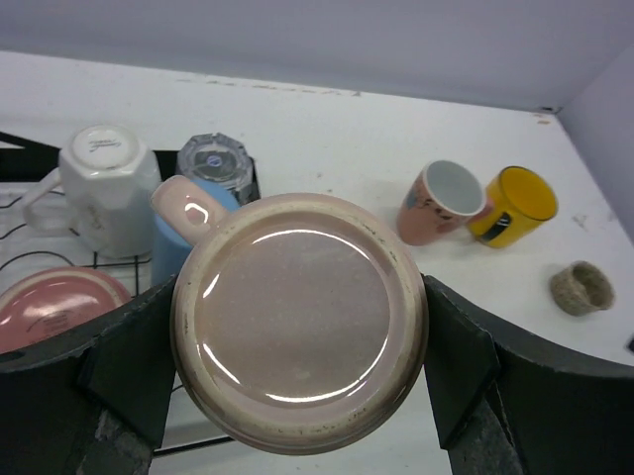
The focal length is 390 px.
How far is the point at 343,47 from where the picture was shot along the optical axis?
600 mm

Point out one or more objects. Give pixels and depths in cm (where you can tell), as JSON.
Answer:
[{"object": "pink cup", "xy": [54, 309], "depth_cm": 23.1}, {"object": "small beige cup", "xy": [581, 288], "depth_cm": 54.7}, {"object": "blue cup", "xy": [170, 242], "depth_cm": 26.3}, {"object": "white mug", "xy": [104, 183], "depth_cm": 29.3}, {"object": "clear glass", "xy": [216, 163]}]

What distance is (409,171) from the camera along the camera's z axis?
1.908 ft

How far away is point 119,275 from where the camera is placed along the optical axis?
37.1cm

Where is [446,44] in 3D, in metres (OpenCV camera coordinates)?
(0.201, -0.321, 0.624)

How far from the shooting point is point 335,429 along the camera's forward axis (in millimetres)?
107

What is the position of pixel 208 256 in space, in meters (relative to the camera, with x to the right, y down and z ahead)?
(-0.036, 0.005, 0.121)

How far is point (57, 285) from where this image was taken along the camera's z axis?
9.28 inches

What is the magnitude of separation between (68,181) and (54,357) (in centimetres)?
27.5

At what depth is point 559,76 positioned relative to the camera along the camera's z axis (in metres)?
0.728

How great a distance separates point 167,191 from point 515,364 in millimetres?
129

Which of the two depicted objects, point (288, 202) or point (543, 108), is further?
point (543, 108)

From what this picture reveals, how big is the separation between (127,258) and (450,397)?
0.361m

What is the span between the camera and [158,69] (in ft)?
1.783

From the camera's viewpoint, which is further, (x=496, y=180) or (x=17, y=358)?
(x=496, y=180)

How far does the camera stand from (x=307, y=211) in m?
0.127

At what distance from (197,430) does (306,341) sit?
28.6cm

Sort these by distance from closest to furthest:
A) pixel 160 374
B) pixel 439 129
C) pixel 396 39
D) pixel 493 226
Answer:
1. pixel 160 374
2. pixel 493 226
3. pixel 396 39
4. pixel 439 129
